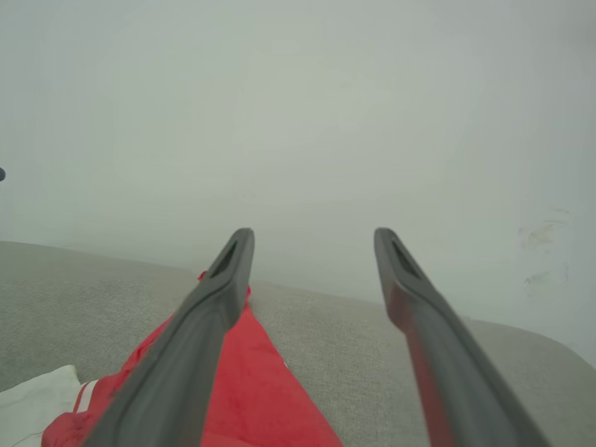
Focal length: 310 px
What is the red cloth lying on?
The red cloth is lying on a grey, flat-looking surface.
Which has the larger distance to the camera, point (48, 111) or the garment at (261, 385)? Tell me briefly.
Point (48, 111) is further.
Point (510, 45) is how far from the camera? Answer in cm. Tell me briefly.
Somewhere near 49.3 centimetres.
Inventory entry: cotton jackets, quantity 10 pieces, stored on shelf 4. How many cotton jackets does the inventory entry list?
The entry lists 10 pieces.
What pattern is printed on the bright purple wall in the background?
The wall is pale grey-green, not purple, and plain with a few marks.
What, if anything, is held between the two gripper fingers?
Nothing
From the camera, how far is point (261, 141)? Answer in cm. Tell me briefly.
It's about 62.3 centimetres away.
